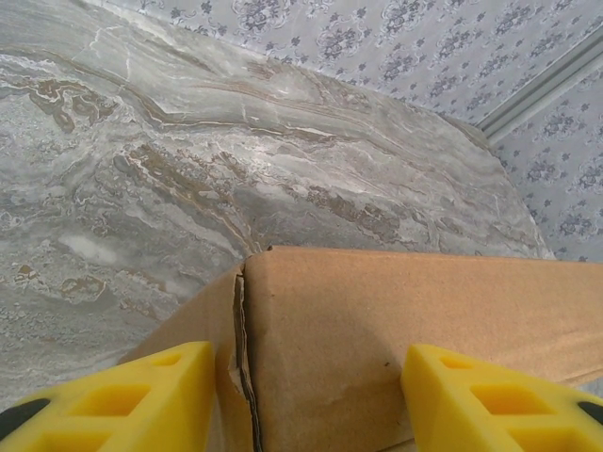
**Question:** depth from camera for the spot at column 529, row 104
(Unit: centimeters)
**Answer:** 69.1 centimeters.

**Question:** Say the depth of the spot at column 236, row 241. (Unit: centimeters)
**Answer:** 28.7 centimeters.

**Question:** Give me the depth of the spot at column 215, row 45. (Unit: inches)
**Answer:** 15.5 inches.

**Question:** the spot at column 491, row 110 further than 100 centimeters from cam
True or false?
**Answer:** False.

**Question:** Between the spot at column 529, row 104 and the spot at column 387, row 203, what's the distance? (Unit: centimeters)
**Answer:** 47.2 centimeters.

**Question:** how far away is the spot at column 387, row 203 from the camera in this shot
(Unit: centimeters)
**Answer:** 42.2 centimeters.

